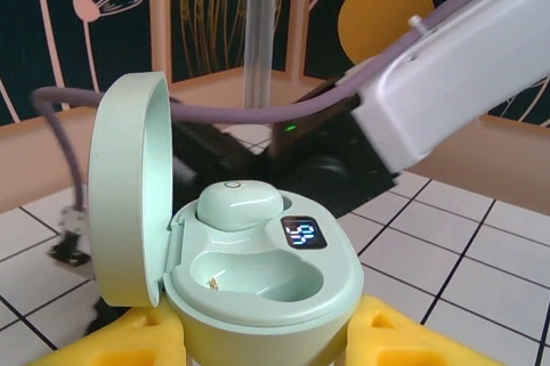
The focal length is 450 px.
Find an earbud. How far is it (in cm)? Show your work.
Pixel: (237, 205)
Endpoints: (197, 205), (283, 205)
Size in pixels = 283 − 197 = 86 px
Real size ≈ 2.1 cm
Distance = focal length × real size ÷ size in pixels = 450 × 2.1 ÷ 86 = 11.0 cm
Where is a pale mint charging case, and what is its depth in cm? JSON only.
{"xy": [256, 266], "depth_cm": 9.6}
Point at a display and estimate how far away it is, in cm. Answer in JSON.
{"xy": [304, 234], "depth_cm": 10.2}
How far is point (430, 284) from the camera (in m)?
0.503
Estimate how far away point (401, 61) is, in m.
0.251
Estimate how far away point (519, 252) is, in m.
0.567
